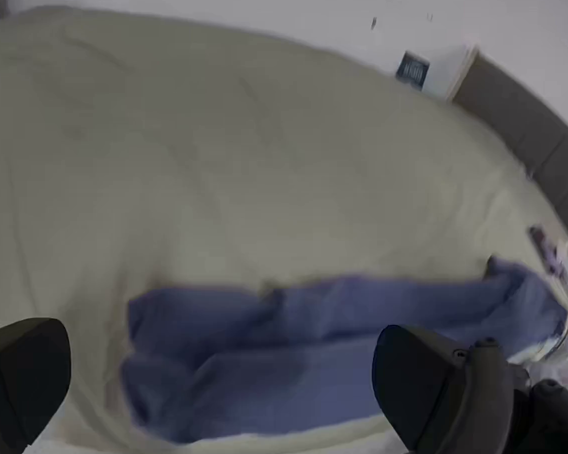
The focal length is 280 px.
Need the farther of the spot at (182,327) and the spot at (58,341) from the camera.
the spot at (182,327)
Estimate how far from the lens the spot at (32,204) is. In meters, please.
around 0.202 m
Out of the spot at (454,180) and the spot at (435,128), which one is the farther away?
the spot at (435,128)
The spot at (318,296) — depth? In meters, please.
around 0.272 m
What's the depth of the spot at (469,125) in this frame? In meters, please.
around 1.164 m
